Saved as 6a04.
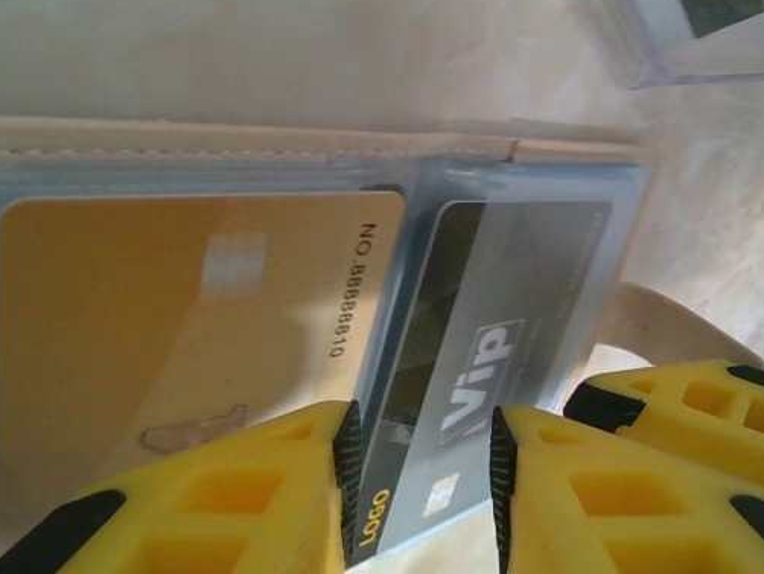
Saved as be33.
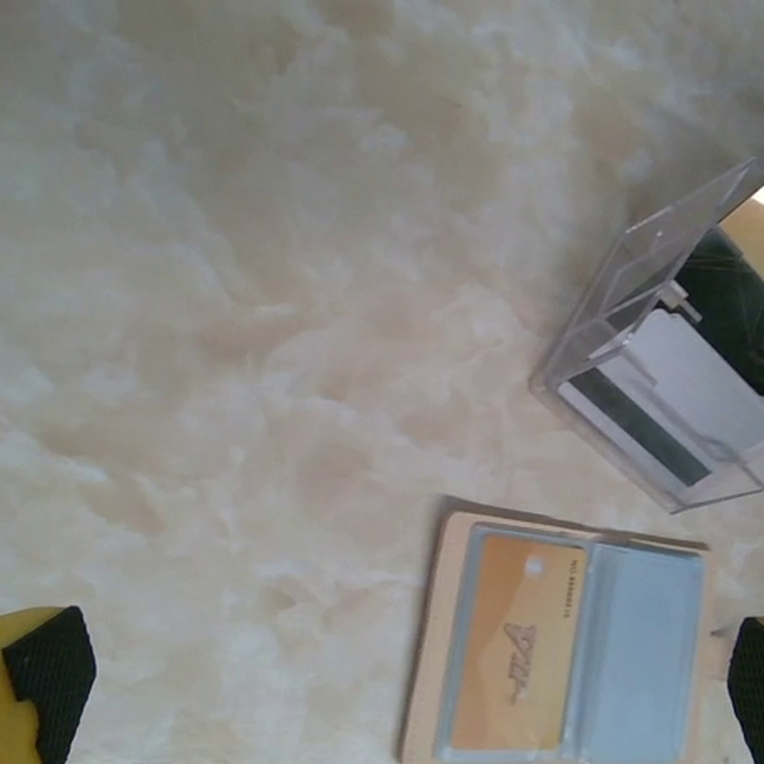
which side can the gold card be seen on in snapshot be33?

right

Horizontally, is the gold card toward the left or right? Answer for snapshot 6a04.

left

